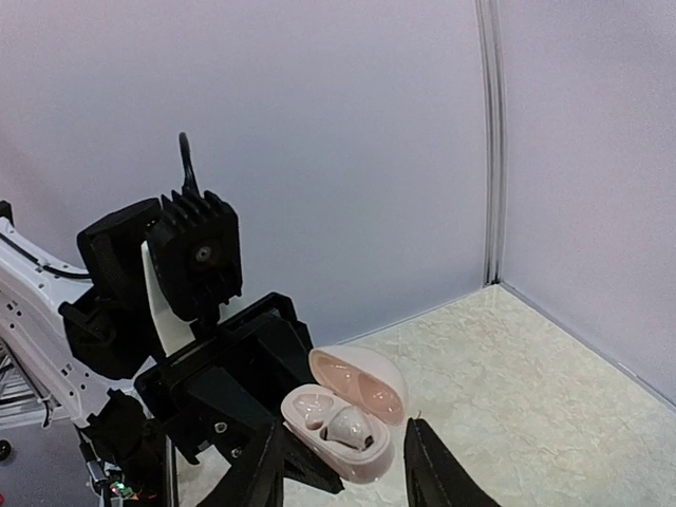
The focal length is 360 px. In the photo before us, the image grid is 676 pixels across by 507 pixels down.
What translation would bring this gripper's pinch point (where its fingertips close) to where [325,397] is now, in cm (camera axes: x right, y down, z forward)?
(-0.6, 0.3, 3.8)

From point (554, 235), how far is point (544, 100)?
246mm

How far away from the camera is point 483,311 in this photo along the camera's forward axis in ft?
2.229

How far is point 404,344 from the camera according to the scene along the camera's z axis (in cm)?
63.1

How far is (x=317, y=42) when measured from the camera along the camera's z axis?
495 millimetres

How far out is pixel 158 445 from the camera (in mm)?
456

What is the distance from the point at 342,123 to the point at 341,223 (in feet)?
0.567

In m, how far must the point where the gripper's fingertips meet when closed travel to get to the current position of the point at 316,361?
0.047

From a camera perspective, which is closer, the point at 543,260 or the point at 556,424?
the point at 556,424

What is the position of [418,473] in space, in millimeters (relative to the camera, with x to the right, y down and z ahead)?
(19, 54, 74)

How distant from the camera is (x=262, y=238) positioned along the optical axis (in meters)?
0.587

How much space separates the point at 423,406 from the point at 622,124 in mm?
519

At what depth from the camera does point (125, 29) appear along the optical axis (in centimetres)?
38.7

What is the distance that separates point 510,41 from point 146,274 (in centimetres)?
68.9

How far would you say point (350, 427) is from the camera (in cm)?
11.3

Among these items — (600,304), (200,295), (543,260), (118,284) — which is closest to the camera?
(200,295)

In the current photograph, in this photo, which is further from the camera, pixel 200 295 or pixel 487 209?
pixel 487 209

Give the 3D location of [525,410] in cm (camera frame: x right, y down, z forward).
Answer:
(27.4, 23.3, 44.8)

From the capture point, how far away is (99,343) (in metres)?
0.225

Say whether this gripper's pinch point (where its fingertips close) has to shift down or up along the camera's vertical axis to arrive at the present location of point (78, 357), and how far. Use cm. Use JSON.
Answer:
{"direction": "down", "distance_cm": 3.8}

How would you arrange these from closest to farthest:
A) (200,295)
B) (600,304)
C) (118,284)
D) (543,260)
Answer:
(200,295) → (118,284) → (600,304) → (543,260)

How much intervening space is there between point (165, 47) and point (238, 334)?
18.21 inches

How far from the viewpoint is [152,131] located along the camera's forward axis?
46.3 cm

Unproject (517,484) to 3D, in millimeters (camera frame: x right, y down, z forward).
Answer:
(222, 291, 349)

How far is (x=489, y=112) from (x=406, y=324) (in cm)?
45.2

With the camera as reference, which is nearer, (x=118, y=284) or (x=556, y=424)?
(x=118, y=284)

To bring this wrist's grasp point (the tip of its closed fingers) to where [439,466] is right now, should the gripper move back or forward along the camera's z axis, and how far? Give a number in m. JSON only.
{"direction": "back", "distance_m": 0.027}
